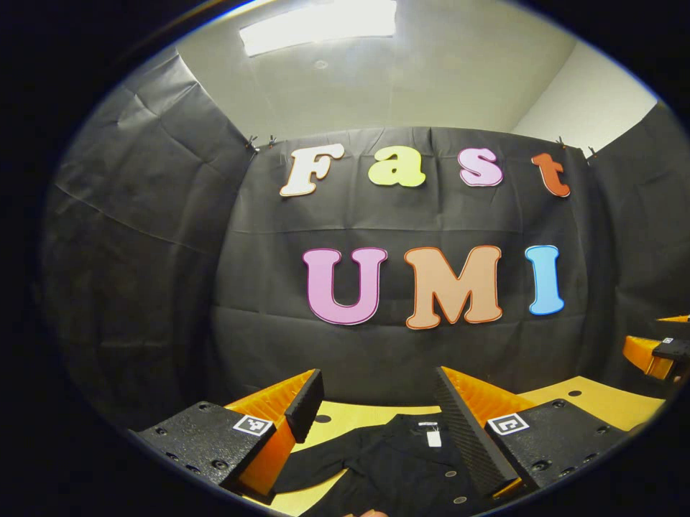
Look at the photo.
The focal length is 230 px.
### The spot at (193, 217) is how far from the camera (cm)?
Its depth is about 74.6 cm.

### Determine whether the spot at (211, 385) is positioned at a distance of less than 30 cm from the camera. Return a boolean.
false

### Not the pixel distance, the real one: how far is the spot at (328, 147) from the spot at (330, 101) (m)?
Looks like 1.282 m.

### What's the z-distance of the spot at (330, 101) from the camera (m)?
1.692 m from the camera.

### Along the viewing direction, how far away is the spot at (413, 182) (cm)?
I'd estimate 80.7 cm.

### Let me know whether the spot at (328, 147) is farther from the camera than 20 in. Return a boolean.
true

